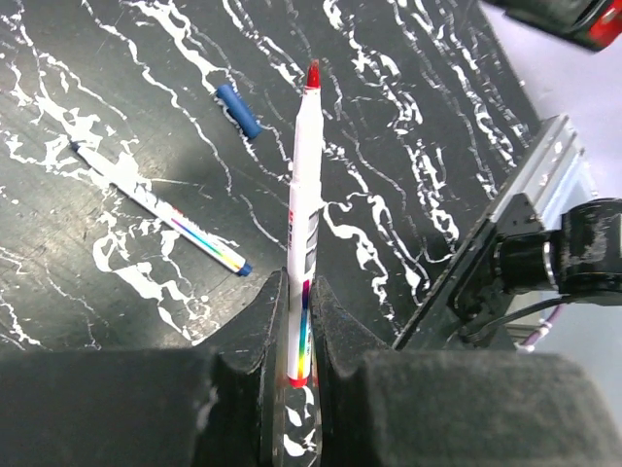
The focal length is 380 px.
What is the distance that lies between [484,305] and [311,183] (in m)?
0.342

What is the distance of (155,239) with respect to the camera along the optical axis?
242 mm

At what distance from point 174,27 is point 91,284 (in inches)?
7.28

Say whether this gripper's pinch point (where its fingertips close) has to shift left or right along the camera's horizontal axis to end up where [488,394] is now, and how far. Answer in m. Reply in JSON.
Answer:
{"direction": "right", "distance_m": 0.017}

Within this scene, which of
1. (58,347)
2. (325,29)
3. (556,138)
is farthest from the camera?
(556,138)

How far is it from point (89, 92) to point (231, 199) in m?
0.110

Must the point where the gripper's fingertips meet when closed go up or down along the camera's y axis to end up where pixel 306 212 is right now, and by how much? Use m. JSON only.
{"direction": "up", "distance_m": 0.026}

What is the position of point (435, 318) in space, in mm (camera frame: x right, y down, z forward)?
(126, 79, 364)

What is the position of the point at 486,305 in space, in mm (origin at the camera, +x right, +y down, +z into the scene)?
(189, 72, 395)

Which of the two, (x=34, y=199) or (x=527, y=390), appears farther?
(x=34, y=199)

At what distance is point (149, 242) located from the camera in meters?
0.240

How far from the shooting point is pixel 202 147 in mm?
267

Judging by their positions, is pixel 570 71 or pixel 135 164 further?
pixel 570 71

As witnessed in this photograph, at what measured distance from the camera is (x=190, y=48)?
0.894 ft

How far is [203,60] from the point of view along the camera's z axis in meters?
0.276

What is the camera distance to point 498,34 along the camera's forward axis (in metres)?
0.502

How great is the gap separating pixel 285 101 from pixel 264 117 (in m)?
0.026

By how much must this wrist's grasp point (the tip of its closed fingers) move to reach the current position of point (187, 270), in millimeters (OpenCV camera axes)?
(-75, 4, 101)

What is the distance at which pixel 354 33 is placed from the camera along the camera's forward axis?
14.19 inches

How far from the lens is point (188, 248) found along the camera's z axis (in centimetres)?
25.2

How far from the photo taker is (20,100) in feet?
0.703

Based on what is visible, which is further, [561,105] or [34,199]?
[561,105]

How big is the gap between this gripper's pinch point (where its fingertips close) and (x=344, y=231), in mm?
177

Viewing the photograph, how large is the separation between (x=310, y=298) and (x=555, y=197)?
0.520 meters

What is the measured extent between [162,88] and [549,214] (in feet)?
1.621

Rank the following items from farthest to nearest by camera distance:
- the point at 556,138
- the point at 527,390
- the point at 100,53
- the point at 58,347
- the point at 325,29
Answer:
the point at 556,138
the point at 325,29
the point at 100,53
the point at 58,347
the point at 527,390

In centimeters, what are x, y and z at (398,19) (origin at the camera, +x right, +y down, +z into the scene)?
(10.0, -22.7, 39.9)
